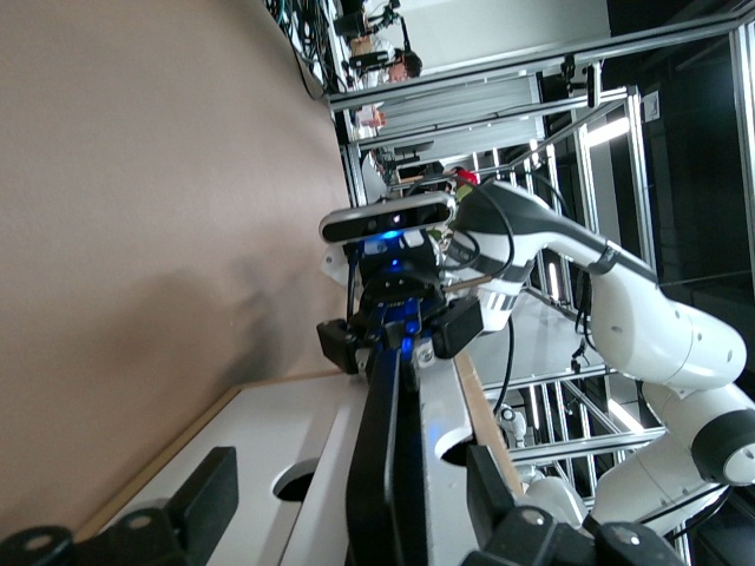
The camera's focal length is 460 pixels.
So if I just push forward from here, do I pass within 1 centimeter of the plain white strip at (328, 484)?
A) No B) Yes
A) No
How far must the jaws travel forward to reach the level of the plain white strip at (328, 484)?
A) 2.7 centimeters B) 1.2 centimeters C) 1.8 centimeters D) 4.2 centimeters
D) 4.2 centimeters
How should the TCP move, along its own three axes, to reach the bar at (385, 447)?
right 1.2 centimeters, up 0.7 centimeters and back 0.4 centimeters
